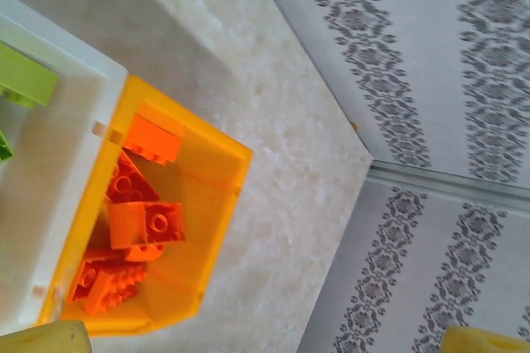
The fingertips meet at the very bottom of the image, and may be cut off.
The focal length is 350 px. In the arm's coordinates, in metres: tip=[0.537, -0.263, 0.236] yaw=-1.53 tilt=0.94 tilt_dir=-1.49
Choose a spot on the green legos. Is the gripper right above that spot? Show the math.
Green legos: pixel (18, 74)
Where the gripper would land: left of the picture
Error right in the picture ≈ 0.024 m
Error up in the picture ≈ 0.061 m
Picture right, in the arm's axes = (cos(yaw), sin(yaw)) = (cos(-1.53), sin(-1.53)) = (0.041, -0.999)
Picture up, in the arm's axes = (-sin(yaw), cos(yaw)) = (0.999, 0.041)
Move = error right × picture right + error up × picture up = 0.024 × (0.041, -0.999) + 0.061 × (0.999, 0.041) = (0.062, -0.021) m
Target = tip + move = (0.537, -0.263) + (0.062, -0.021) = (0.599, -0.284) m
Length of the move = √(0.062² + (-0.021)²) = 0.065 m
Lined up (within 0.02 m)? 0.065 ≥ 0.02, so no
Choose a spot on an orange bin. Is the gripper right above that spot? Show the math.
Orange bin: pixel (192, 219)
Where the gripper would land: left of the picture
Error right in the picture ≈ 0.117 m
Error up in the picture ≈ -0.053 m
Picture right, in the arm's axes = (cos(yaw), sin(yaw)) = (cos(-1.53), sin(-1.53)) = (0.041, -0.999)
Picture up, in the arm's axes = (-sin(yaw), cos(yaw)) = (0.999, 0.041)
Move = error right × picture right + error up × picture up = 0.117 × (0.041, -0.999) + (-0.053) × (0.999, 0.041) = (-0.048, -0.119) m
Target = tip + move = (0.537, -0.263) + (-0.048, -0.119) = (0.489, -0.382) m
Length of the move = √((-0.048)² + (-0.119)²) = 0.128 m
Lined up (within 0.02 m)? 0.128 ≥ 0.02, so no
